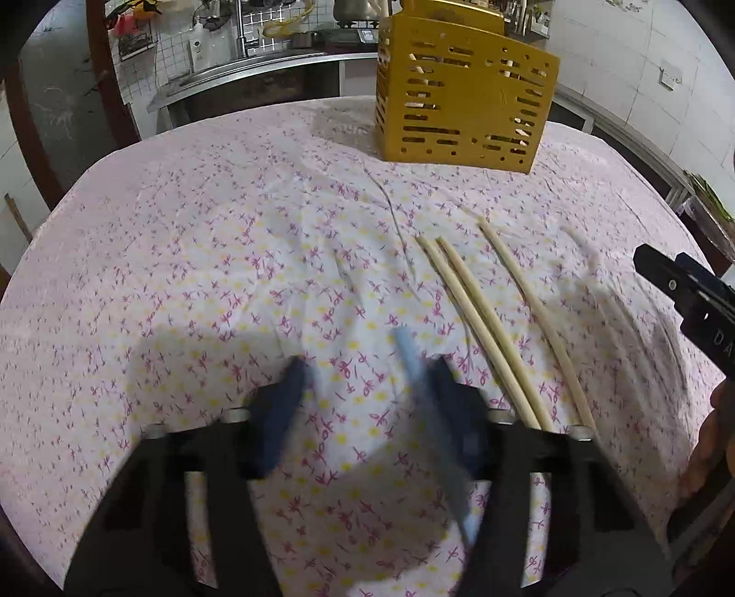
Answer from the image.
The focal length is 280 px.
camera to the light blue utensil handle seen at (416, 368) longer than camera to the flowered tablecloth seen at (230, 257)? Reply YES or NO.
NO
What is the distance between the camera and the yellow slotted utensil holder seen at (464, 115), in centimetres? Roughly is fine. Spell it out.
Nineteen centimetres
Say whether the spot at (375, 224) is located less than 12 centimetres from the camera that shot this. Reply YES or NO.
NO
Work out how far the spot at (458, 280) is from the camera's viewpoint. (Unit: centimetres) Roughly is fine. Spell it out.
Fifteen centimetres
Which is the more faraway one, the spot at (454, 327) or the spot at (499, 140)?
The spot at (499, 140)
